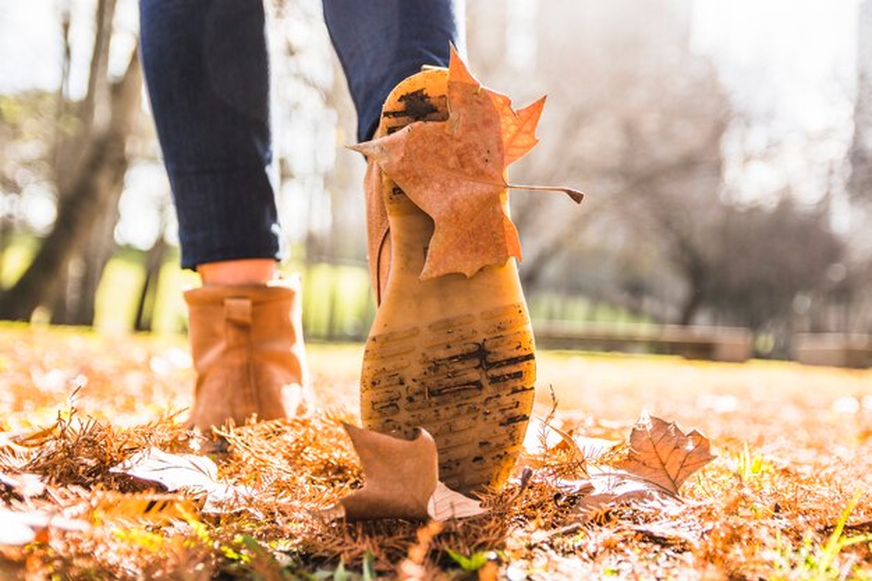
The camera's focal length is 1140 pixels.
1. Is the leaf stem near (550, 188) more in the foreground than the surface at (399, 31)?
Yes
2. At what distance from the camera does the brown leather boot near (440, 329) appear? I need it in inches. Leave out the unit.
27.7
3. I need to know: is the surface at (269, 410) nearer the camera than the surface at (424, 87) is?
No
